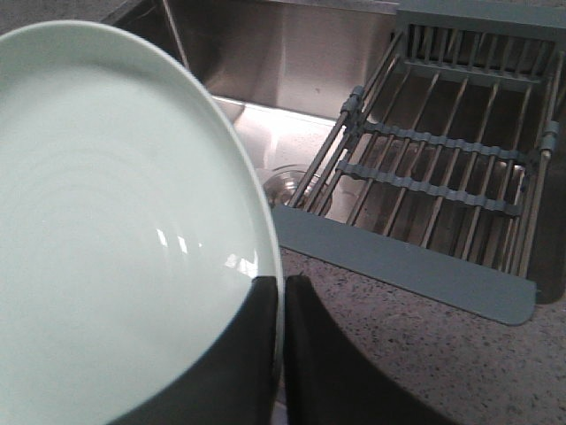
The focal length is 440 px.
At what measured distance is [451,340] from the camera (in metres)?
0.261

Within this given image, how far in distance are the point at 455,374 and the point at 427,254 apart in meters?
0.082

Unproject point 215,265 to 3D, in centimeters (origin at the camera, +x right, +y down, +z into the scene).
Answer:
(-2.5, 2.4, 15.8)

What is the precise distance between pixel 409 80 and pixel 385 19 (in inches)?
3.22

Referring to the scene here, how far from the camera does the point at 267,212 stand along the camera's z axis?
0.150 metres

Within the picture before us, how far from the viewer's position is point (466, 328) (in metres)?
0.265

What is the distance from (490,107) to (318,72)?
0.239 meters

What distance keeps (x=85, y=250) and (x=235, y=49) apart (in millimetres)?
566

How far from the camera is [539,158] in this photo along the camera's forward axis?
0.383 m

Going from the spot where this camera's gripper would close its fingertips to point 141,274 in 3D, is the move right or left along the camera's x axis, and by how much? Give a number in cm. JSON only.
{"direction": "left", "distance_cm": 5.3}

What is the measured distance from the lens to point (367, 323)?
0.275 m

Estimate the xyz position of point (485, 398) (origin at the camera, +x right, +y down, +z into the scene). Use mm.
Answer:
(111, 110, 241)

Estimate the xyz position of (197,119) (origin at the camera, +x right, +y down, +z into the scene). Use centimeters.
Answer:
(-3.3, -3.0, 16.8)

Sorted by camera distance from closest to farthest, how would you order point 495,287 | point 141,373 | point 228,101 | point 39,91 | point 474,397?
point 141,373, point 39,91, point 474,397, point 495,287, point 228,101

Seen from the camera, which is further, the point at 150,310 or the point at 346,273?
the point at 346,273

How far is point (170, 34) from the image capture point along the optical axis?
2.323 feet

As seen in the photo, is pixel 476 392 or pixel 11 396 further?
pixel 476 392

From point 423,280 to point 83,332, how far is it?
0.208m

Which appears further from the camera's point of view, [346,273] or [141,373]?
[346,273]

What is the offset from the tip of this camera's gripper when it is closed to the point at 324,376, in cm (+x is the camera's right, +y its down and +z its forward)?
(0.7, -0.1, -4.9)

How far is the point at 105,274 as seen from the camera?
16.7 centimetres

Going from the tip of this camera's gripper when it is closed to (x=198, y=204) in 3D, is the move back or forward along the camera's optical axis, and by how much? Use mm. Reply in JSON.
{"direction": "forward", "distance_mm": 44}

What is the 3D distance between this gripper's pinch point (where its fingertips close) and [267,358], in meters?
0.042

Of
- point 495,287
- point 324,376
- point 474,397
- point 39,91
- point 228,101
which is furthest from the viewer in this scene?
point 228,101

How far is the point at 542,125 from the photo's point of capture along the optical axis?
0.426 meters

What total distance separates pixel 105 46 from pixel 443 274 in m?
0.240

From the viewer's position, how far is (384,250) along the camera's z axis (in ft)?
1.007
